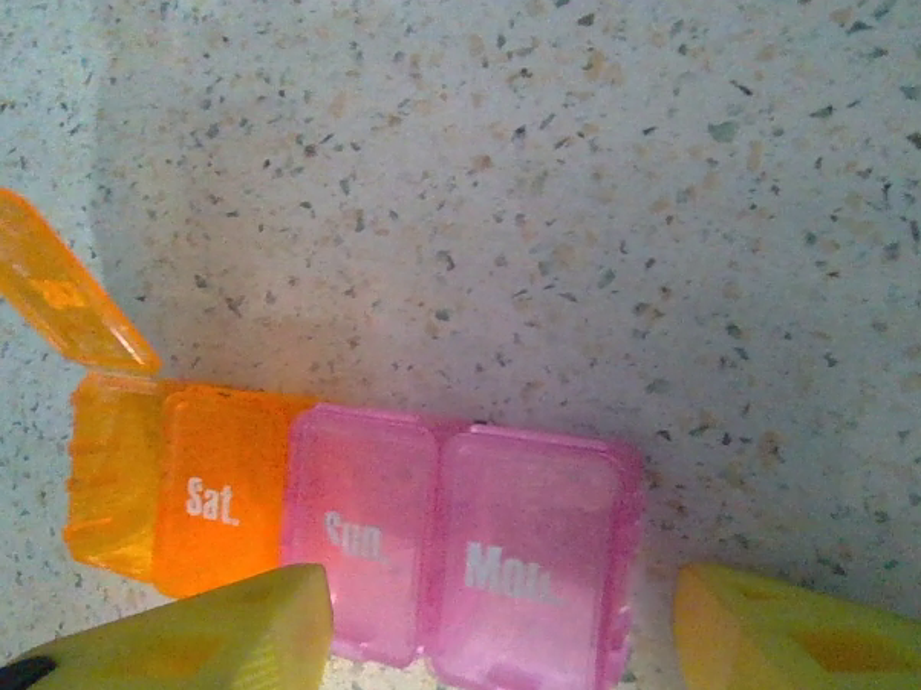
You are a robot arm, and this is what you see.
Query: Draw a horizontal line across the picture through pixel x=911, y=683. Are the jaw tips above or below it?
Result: above
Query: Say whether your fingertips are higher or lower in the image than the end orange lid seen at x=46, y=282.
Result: lower
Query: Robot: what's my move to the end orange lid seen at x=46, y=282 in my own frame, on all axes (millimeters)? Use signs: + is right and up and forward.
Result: (-82, 39, 35)
